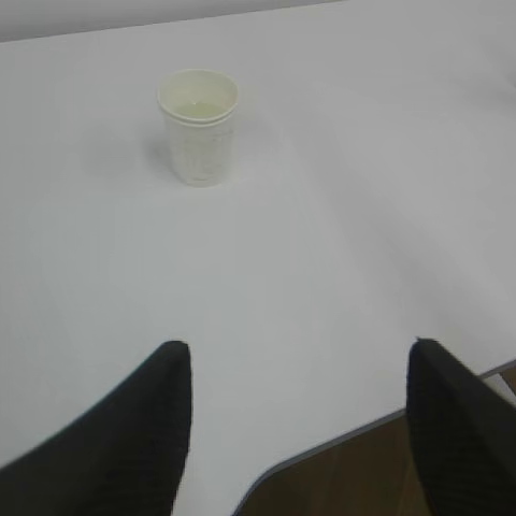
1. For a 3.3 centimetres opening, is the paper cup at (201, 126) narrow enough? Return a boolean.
false
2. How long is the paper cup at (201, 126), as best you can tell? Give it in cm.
10.5 centimetres or so.
